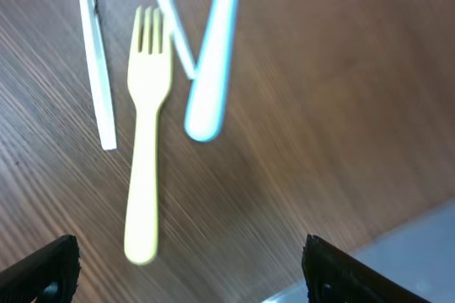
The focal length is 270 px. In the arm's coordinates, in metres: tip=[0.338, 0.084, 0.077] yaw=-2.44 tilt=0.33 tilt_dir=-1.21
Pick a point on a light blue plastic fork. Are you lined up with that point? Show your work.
Light blue plastic fork: pixel (204, 116)
Going straight down, the gripper lands at: (176, 182)
Error right in the picture ≈ 0.018 m
Error up in the picture ≈ 0.045 m
Picture right, in the arm's axes = (cos(yaw), sin(yaw)) = (cos(-2.44), sin(-2.44)) = (-0.764, -0.645)
Picture up, in the arm's axes = (-sin(yaw), cos(yaw)) = (0.645, -0.764)
Move = error right × picture right + error up × picture up = 0.018 × (-0.764, -0.645) + 0.045 × (0.645, -0.764) = (0.015, -0.046) m
Target = tip + move = (0.338, 0.084) + (0.015, -0.046) = (0.353, 0.038) m
Length of the move = √(0.015² + (-0.046)²) = 0.048 m
Lined up (within 0.02 m)? 0.048 ≥ 0.02, so no
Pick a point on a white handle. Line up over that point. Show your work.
White handle: pixel (142, 211)
Going straight down, the gripper lands at: (176, 182)
Error right in the picture ≈ -0.022 m
Error up in the picture ≈ -0.017 m
Picture right, in the arm's axes = (cos(yaw), sin(yaw)) = (cos(-2.44), sin(-2.44)) = (-0.764, -0.645)
Picture up, in the arm's axes = (-sin(yaw), cos(yaw)) = (0.645, -0.764)
Move = error right × picture right + error up × picture up = -0.022 × (-0.764, -0.645) + (-0.017) × (0.645, -0.764) = (0.006, 0.027) m
Target = tip + move = (0.338, 0.084) + (0.006, 0.027) = (0.344, 0.111) m
Length of the move = √(0.006² + 0.027²) = 0.028 m
Lined up before moving (within 0.02 m)? 0.028 ≥ 0.02, so no
